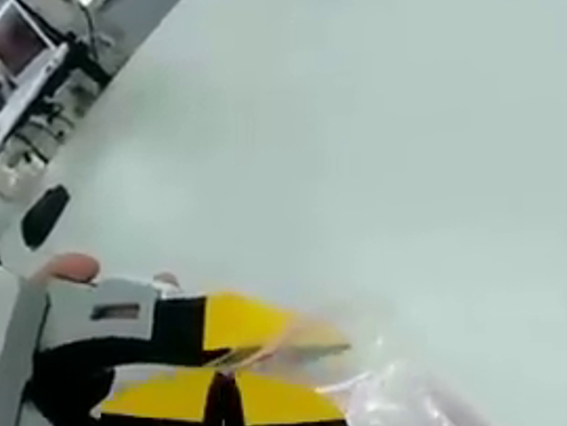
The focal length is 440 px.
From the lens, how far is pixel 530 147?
0.192 meters

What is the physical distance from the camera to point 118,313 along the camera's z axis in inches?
6.77

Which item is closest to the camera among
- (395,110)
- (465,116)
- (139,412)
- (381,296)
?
(139,412)

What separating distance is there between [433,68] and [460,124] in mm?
61

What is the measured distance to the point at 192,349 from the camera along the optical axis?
154 mm

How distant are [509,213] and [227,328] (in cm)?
13.1

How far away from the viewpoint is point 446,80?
25.4 cm

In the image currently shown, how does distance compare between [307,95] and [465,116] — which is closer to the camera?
[465,116]

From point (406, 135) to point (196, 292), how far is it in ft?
0.540

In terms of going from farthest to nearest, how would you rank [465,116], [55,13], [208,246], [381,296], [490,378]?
1. [55,13]
2. [208,246]
3. [465,116]
4. [381,296]
5. [490,378]

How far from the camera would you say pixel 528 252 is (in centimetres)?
16.6

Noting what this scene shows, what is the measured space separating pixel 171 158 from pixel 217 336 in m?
0.312

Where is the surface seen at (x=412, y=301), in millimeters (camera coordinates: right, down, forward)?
(58, 40, 191)

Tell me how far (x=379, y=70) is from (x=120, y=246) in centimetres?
27.2

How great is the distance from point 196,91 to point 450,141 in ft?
1.168

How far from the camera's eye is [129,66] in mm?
838

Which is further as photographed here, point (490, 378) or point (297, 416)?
point (490, 378)

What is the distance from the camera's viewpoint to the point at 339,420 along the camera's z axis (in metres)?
0.088

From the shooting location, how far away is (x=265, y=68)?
42.2cm

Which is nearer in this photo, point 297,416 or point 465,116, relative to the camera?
point 297,416

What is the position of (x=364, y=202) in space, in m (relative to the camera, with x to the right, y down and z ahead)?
(0.045, -0.005, 0.243)

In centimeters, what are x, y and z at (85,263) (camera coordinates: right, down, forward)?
(-9.4, 2.6, 19.6)

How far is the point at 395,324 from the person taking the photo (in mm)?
189
